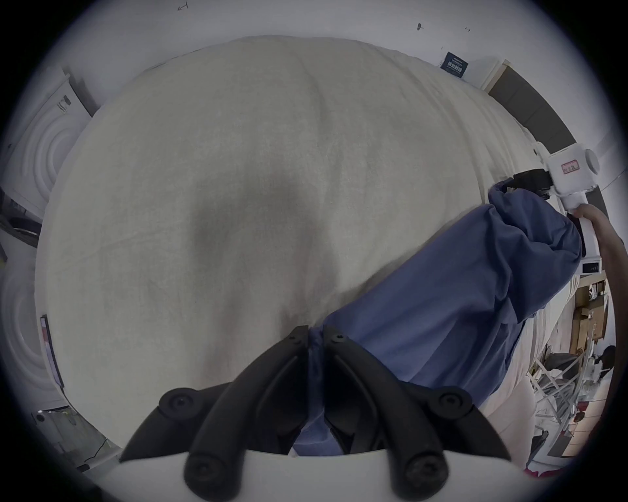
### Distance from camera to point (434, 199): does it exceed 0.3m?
nope

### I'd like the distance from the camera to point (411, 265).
14.2cm

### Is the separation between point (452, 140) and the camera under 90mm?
nope

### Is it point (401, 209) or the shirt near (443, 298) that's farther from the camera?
point (401, 209)

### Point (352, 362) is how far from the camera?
6.9cm

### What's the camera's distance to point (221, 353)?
12.1cm

